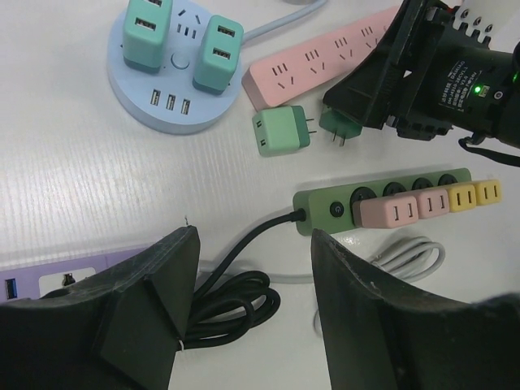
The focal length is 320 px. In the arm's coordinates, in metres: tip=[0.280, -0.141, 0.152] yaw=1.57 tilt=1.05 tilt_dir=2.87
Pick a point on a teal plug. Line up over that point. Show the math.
Teal plug: at (149, 16)
Spot straight below the gripper: (192, 231)
Error right in the image ≈ -0.048 m
Error up in the image ≈ 0.138 m
Image right, in the arm's axes = (cos(yaw), sin(yaw)) = (cos(1.57), sin(1.57)) = (0.001, 1.000)
Image up, in the arm's axes = (-sin(yaw), cos(yaw)) = (-1.000, 0.001)
Move = error right × image right + error up × image up = -0.048 × (0.001, 1.000) + 0.138 × (-1.000, 0.001) = (-0.138, -0.048) m
New position = tip + move = (0.280, -0.141) + (-0.138, -0.048) = (0.142, -0.189) m
Distance to move = √((-0.138)² + (-0.048)²) = 0.146 m
Lined up before moving (within 0.02 m)? 0.146 ≥ 0.02, so no
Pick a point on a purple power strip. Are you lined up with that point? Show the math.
Purple power strip: at (26, 276)
Spot straight below the gripper: (192, 231)
Error right in the image ≈ -0.114 m
Error up in the image ≈ -0.031 m
Image right, in the arm's axes = (cos(yaw), sin(yaw)) = (cos(1.57), sin(1.57)) = (0.001, 1.000)
Image up, in the arm's axes = (-sin(yaw), cos(yaw)) = (-1.000, 0.001)
Move = error right × image right + error up × image up = -0.114 × (0.001, 1.000) + (-0.031) × (-1.000, 0.001) = (0.031, -0.114) m
New position = tip + move = (0.280, -0.141) + (0.031, -0.114) = (0.311, -0.255) m
Distance to move = √(0.031² + (-0.114)²) = 0.118 m
Lined up (within 0.02 m)? 0.118 ≥ 0.02, so no
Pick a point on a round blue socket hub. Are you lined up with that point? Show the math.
Round blue socket hub: at (163, 101)
Spot straight below the gripper: (192, 231)
Error right in the image ≈ -0.032 m
Error up in the image ≈ 0.101 m
Image right, in the arm's axes = (cos(yaw), sin(yaw)) = (cos(1.57), sin(1.57)) = (0.001, 1.000)
Image up, in the arm's axes = (-sin(yaw), cos(yaw)) = (-1.000, 0.001)
Move = error right × image right + error up × image up = -0.032 × (0.001, 1.000) + 0.101 × (-1.000, 0.001) = (-0.101, -0.032) m
New position = tip + move = (0.280, -0.141) + (-0.101, -0.032) = (0.179, -0.173) m
Distance to move = √((-0.101)² + (-0.032)²) = 0.106 m
Lined up (within 0.02 m)? 0.106 ≥ 0.02, so no
